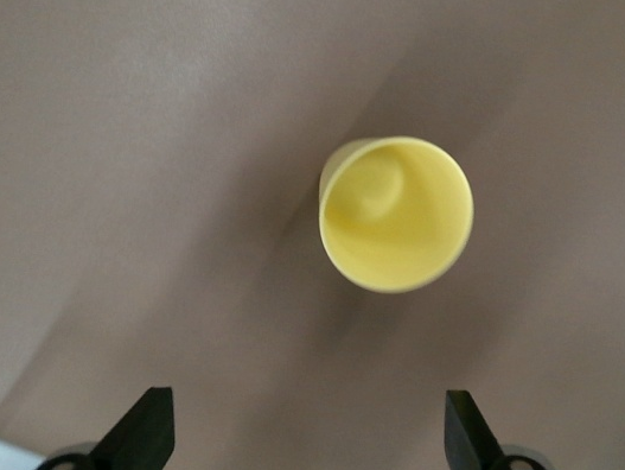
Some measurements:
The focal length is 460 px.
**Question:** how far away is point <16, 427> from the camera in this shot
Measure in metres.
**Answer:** About 0.321 metres

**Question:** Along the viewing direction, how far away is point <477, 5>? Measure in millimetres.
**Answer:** About 270 millimetres

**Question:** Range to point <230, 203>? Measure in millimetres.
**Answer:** About 291 millimetres

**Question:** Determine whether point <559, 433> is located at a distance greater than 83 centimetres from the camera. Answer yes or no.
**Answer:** No

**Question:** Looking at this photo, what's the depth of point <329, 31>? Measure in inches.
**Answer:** About 10.5 inches

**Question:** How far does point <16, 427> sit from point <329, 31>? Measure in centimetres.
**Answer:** About 32.8 centimetres

